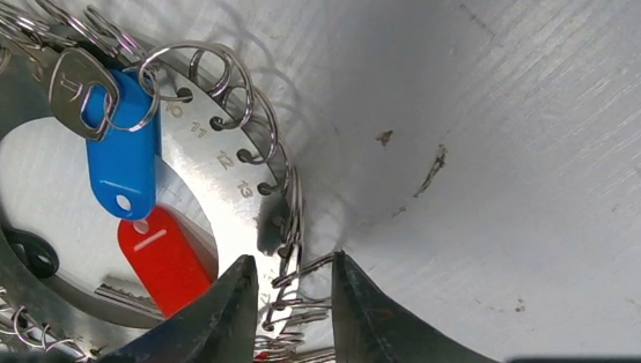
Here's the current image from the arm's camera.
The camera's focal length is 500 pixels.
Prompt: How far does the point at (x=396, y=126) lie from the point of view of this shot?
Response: 133 millimetres

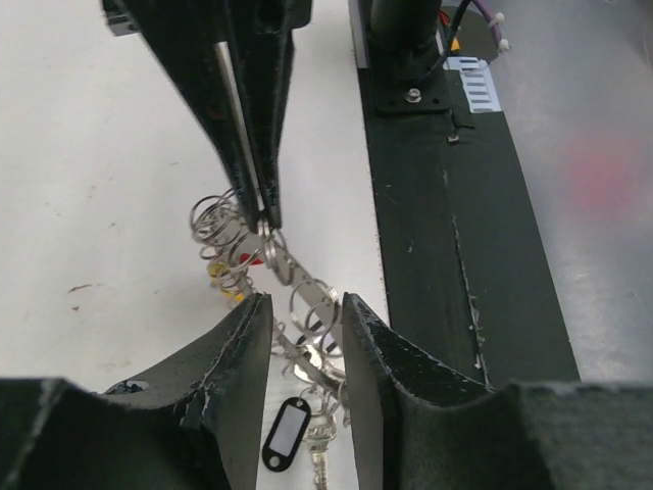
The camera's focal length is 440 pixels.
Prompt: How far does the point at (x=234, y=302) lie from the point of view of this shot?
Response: 322 millimetres

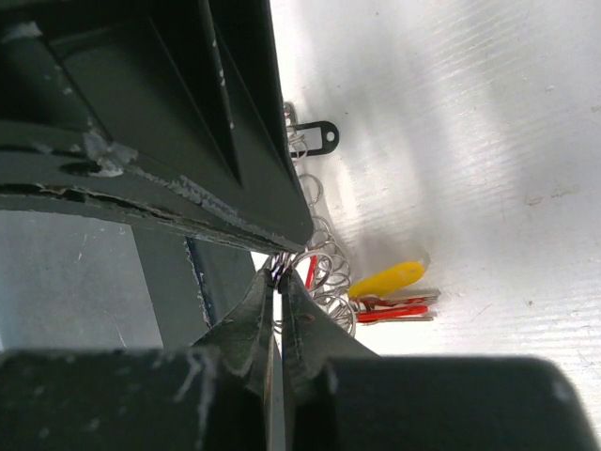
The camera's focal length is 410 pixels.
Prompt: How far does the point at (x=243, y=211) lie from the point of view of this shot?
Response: 105 millimetres

